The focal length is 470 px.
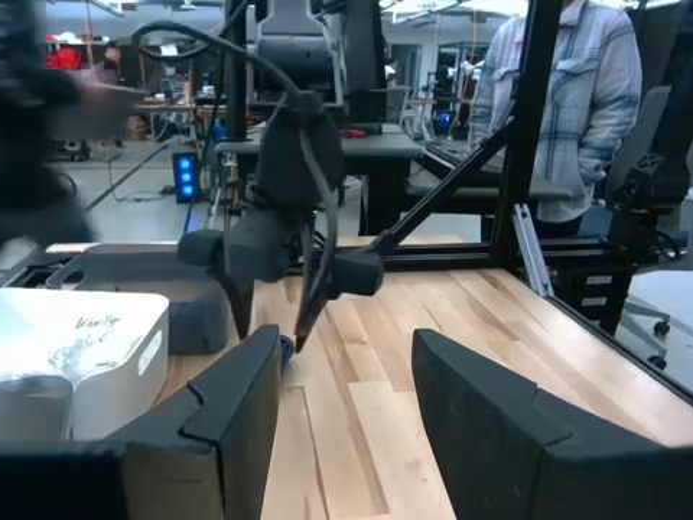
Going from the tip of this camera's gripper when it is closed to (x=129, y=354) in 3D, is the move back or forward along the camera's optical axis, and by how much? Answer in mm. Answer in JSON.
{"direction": "forward", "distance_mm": 242}

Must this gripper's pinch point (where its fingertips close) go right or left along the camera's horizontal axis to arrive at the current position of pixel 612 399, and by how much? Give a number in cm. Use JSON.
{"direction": "right", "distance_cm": 25.4}

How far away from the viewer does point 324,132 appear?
0.320m

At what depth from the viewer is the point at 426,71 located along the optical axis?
3.309 meters

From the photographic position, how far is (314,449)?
377 millimetres

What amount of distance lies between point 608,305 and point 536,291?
8.73 inches

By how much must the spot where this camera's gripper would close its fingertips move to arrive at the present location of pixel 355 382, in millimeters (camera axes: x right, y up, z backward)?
(8, -102, -359)

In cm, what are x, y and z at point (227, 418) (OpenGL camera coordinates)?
(-1.7, -2.2, -6.3)

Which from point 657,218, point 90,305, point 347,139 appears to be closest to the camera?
point 90,305

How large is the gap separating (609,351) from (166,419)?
59.0cm

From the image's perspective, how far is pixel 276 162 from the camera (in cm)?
31.7

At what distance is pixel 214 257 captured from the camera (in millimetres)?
411

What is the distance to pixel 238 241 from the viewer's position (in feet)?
1.152

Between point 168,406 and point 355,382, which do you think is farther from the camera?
point 355,382

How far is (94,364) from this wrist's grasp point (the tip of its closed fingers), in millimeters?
304

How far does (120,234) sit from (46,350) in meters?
2.916

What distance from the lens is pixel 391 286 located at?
2.275 ft

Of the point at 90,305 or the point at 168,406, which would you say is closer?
the point at 168,406

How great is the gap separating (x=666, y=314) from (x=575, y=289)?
2.000m

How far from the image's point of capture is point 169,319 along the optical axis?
0.473m

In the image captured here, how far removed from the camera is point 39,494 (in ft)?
0.111

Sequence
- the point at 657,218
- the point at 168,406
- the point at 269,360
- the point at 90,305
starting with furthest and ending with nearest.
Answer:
1. the point at 657,218
2. the point at 90,305
3. the point at 269,360
4. the point at 168,406

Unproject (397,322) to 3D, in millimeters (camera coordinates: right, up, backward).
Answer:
(62, -78, -590)

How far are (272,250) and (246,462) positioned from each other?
281 mm

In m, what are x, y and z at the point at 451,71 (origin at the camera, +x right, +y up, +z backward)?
(0.726, 1.329, -3.381)

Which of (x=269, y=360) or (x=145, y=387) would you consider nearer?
(x=269, y=360)

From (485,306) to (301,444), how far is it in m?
0.354
